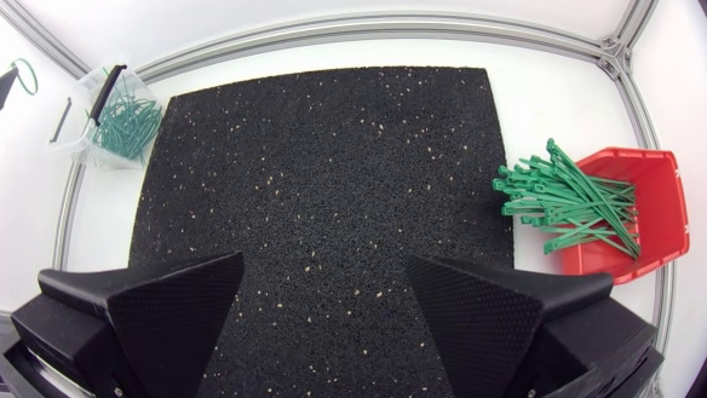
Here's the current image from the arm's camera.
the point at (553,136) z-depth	33 cm
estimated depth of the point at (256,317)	32 cm
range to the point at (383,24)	40 cm
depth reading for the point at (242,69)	45 cm
